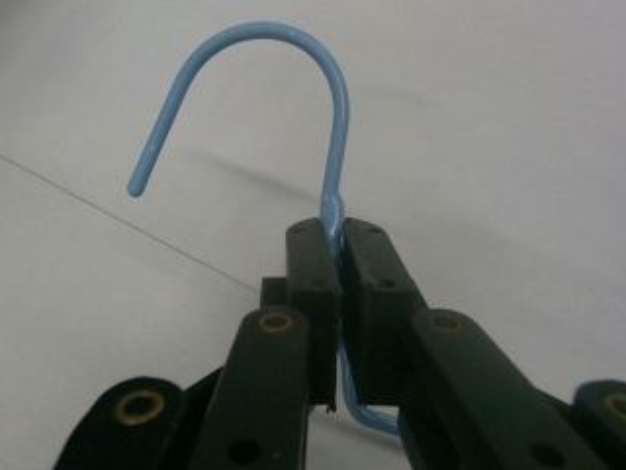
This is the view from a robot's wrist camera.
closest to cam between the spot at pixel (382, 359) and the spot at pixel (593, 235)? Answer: The spot at pixel (382, 359) is closer.
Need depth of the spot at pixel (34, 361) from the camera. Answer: About 15.1 cm from the camera.
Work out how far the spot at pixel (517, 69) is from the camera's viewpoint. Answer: Looks like 17.5 cm.
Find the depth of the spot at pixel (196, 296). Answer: Roughly 15.5 cm.
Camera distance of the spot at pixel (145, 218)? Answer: I'd estimate 16.6 cm.
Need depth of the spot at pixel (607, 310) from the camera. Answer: It's roughly 14.3 cm from the lens.
